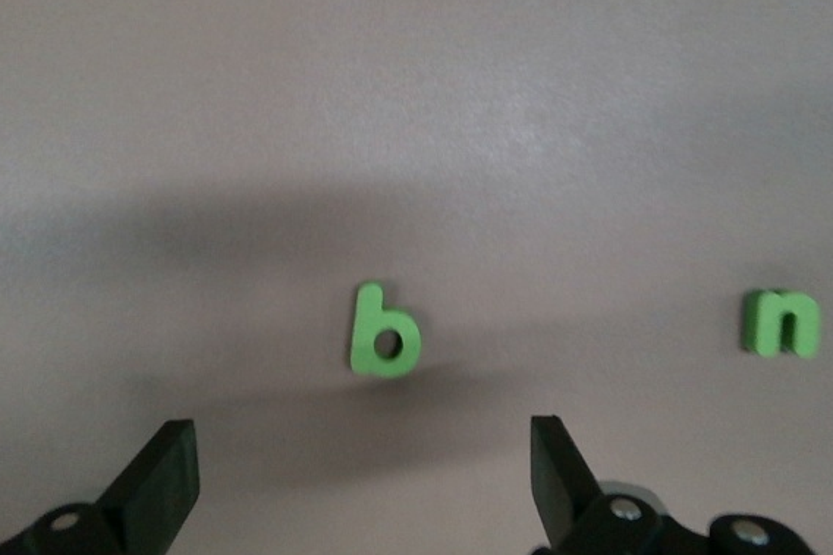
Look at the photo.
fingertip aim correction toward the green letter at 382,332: 0.4 cm to the right; 1.2 cm up
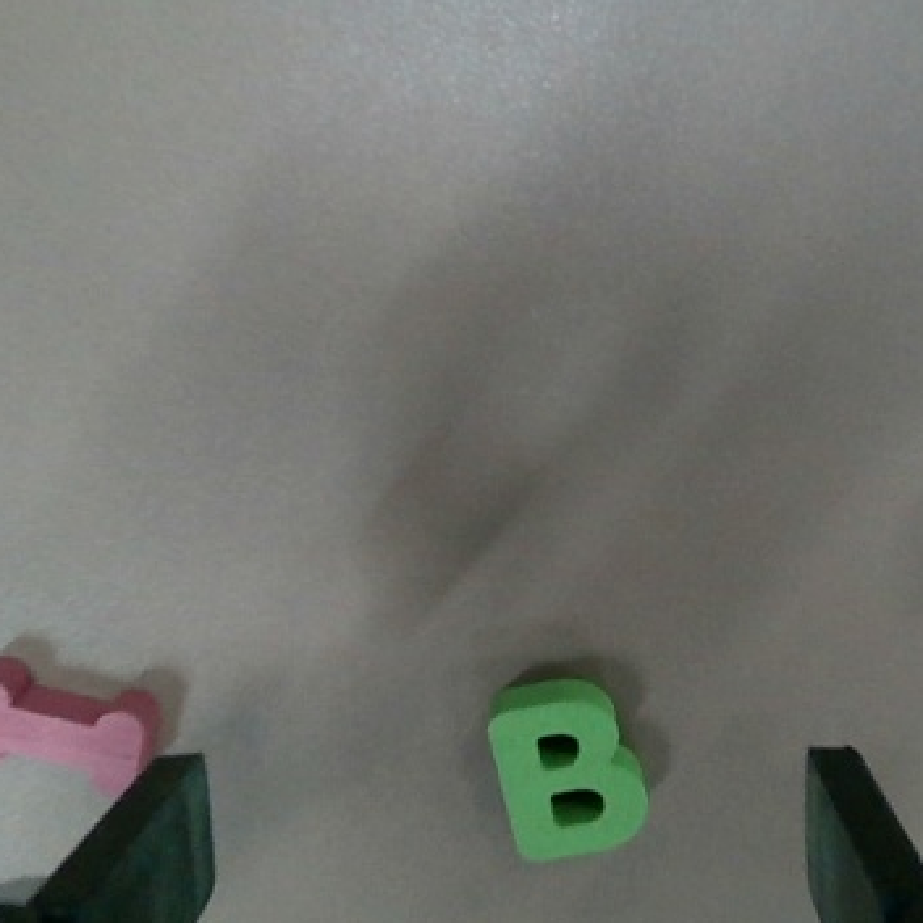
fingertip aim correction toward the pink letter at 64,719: 7.8 cm to the left; 0.2 cm up
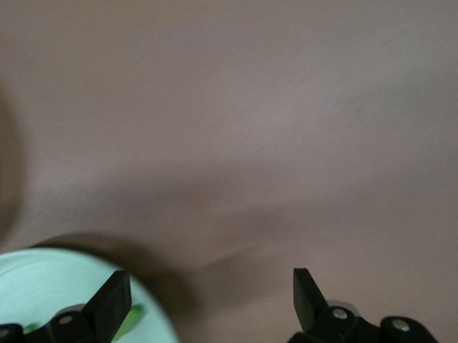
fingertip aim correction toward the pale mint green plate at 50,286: 13.2 cm to the left; 3.7 cm down
